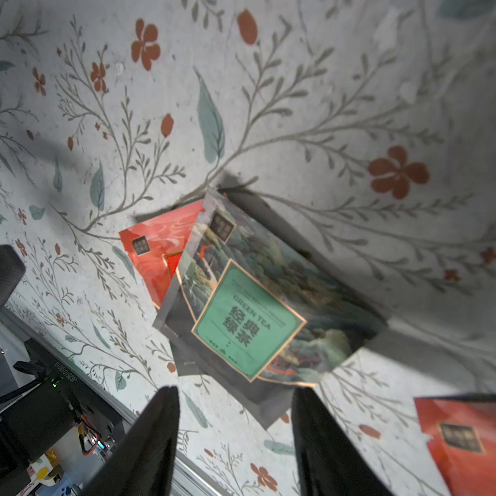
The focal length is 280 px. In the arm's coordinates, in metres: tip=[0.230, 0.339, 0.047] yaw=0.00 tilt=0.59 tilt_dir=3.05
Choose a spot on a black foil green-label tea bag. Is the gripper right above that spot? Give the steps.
Black foil green-label tea bag: at (249, 321)
Spot straight below the gripper: (277, 347)
Offset right in the picture ≈ -0.013 m
Offset up in the picture ≈ 0.008 m
Picture right, in the arm's axes = (cos(yaw), sin(yaw)) = (cos(0.00), sin(0.00)) = (1.000, 0.000)
Picture up, in the arm's axes = (-sin(yaw), cos(yaw)) = (0.000, 1.000)
Move = offset right × picture right + offset up × picture up = -0.013 × (1.000, 0.000) + 0.008 × (0.000, 1.000) = (-0.013, 0.008) m
Goal = tip + move = (0.230, 0.339) + (-0.013, 0.008) = (0.217, 0.347) m
Distance to move = √((-0.013)² + 0.008²) = 0.015 m
Lined up (within 0.02 m)? 0.015 < 0.02, so yes
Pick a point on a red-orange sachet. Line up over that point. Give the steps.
Red-orange sachet: at (156, 253)
Spot straight below the gripper: (277, 347)
Offset right in the picture ≈ -0.072 m
Offset up in the picture ≈ 0.022 m
Picture right, in the arm's axes = (cos(yaw), sin(yaw)) = (cos(0.00), sin(0.00)) = (1.000, 0.000)
Picture up, in the arm's axes = (-sin(yaw), cos(yaw)) = (0.000, 1.000)
Move = offset right × picture right + offset up × picture up = -0.072 × (1.000, 0.000) + 0.022 × (0.000, 1.000) = (-0.072, 0.022) m
Goal = tip + move = (0.230, 0.339) + (-0.072, 0.022) = (0.158, 0.361) m
Distance to move = √((-0.072)² + 0.022²) = 0.075 m
Lined up before the move (within 0.02 m)? 0.075 ≥ 0.02, so no
